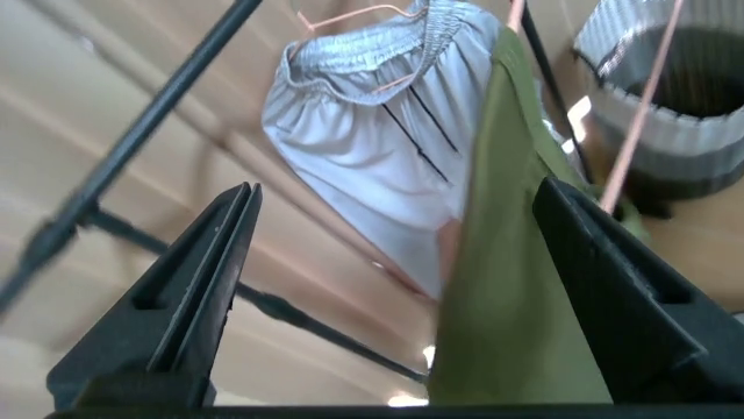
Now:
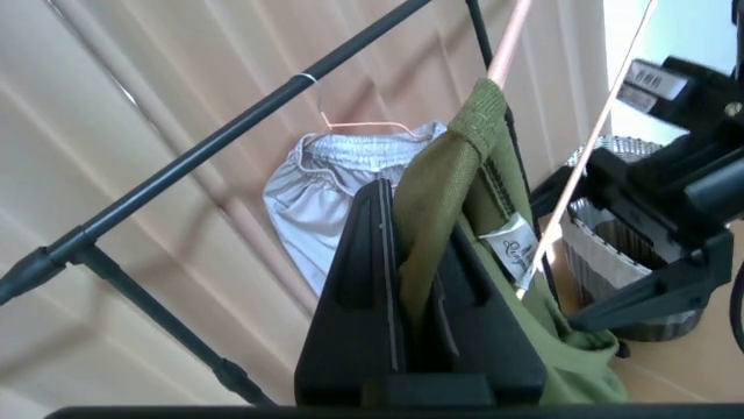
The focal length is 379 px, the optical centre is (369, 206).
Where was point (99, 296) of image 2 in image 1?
[126, 256]
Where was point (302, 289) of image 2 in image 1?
[329, 215]
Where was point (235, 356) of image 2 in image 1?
[276, 290]
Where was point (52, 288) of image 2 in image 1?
[85, 259]
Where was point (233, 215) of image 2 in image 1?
[236, 153]
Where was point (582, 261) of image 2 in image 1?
[615, 128]
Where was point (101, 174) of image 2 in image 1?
[89, 136]
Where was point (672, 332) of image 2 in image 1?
[720, 183]
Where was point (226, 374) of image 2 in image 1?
[267, 305]
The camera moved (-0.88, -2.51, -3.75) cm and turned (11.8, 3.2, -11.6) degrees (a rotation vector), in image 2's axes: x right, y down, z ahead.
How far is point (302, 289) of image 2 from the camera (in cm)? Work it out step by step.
Same point in image 1: (329, 215)
Lens distortion: small
Without the rotation = (329, 215) rotated by (-11.8, -3.2, 11.6) degrees = (297, 284)
Disparity in x = 297 − 302 = -5 px, too small to triangulate
Estimated depth ≈ 83.1 cm
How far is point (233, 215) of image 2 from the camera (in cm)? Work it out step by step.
Same point in image 1: (236, 153)
Lens distortion: small
Without the rotation = (236, 153) rotated by (-11.8, -3.2, 11.6) degrees = (220, 203)
Disparity in x = 220 − 233 = -13 px
Pixels from centre = 220 − 369 = -149 px
Depth = (focal length × move right − pixels from centre × move ahead) / disparity = (379 × (-0.88) − (-149) × (-3.75)) / (-13) = (-333.52 − 558.75) / (-13) = -892.27 / (-13) = 68.6 cm
